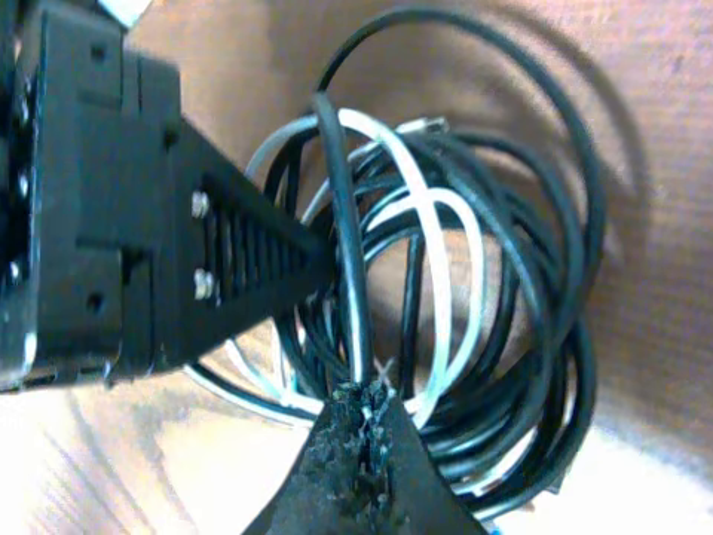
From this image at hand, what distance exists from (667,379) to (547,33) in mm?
110

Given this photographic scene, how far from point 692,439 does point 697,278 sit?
1.62 inches

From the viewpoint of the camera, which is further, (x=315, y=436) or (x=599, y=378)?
(x=599, y=378)

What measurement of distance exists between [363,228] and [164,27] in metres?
0.192

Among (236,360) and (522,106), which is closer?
(522,106)

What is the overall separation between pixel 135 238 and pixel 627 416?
0.130 metres

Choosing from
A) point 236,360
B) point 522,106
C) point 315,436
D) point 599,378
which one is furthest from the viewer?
point 236,360

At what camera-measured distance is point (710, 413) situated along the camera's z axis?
12.1 centimetres

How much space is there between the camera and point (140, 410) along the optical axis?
0.781 feet

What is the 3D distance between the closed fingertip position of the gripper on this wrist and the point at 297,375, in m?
0.078

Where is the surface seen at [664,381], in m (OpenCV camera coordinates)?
(0.082, 0.030, 0.127)

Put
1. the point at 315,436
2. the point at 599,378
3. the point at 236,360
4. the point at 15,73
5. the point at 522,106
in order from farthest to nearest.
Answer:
the point at 236,360 > the point at 522,106 > the point at 599,378 > the point at 15,73 > the point at 315,436

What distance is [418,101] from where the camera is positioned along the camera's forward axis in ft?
0.576

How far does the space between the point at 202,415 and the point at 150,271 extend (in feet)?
0.428

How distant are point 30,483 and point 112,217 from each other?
0.285m

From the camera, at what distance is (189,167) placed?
4.68 inches

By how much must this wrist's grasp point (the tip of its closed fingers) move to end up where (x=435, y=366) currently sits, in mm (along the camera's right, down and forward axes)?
(25, -5, 51)

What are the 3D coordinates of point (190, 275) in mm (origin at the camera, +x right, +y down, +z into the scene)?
(-40, 2, 115)

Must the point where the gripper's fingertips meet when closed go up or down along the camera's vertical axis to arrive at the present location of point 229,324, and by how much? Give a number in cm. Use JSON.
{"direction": "up", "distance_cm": 2.0}

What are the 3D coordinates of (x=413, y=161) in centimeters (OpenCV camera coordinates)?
(1.7, -3.1, 14.1)

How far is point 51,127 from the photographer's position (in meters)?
0.078

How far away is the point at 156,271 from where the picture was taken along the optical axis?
105 mm

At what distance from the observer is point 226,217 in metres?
0.134

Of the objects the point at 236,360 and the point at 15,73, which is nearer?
the point at 15,73

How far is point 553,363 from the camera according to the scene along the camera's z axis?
134 mm

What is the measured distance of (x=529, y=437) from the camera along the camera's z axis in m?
0.141

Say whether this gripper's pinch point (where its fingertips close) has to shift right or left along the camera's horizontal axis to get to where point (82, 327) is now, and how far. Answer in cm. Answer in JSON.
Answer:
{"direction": "left", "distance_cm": 4.2}
